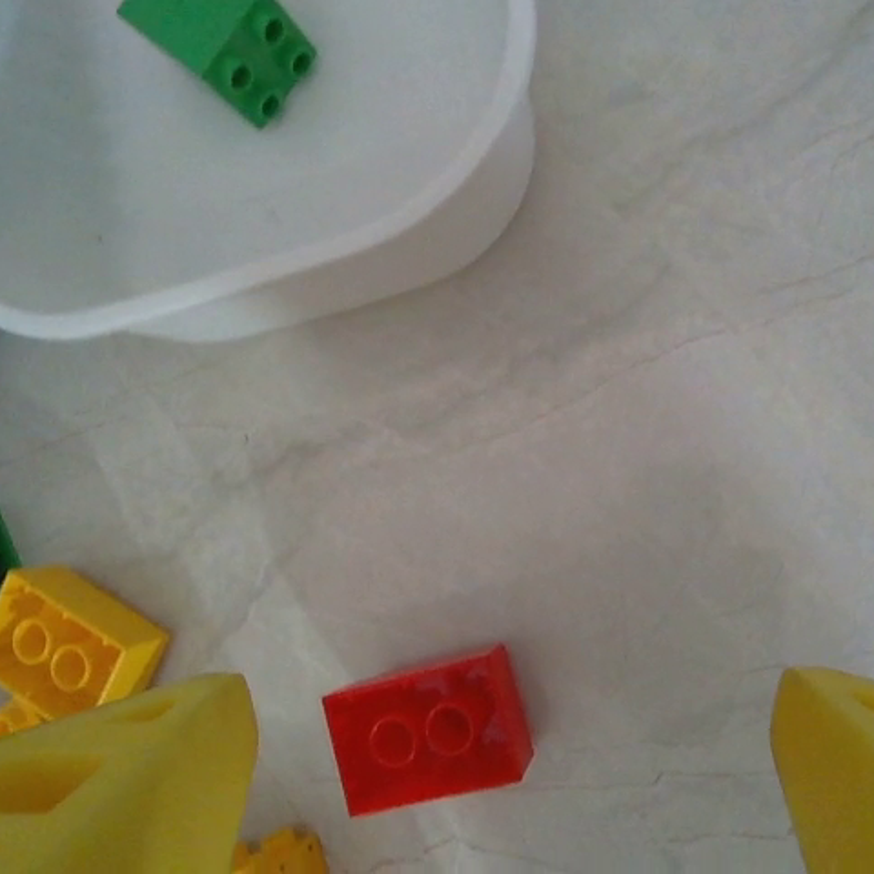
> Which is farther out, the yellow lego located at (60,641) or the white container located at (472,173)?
yellow lego
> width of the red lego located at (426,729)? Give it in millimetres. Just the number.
32
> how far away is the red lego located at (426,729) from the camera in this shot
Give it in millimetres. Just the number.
183
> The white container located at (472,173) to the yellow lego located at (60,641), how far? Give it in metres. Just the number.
0.181
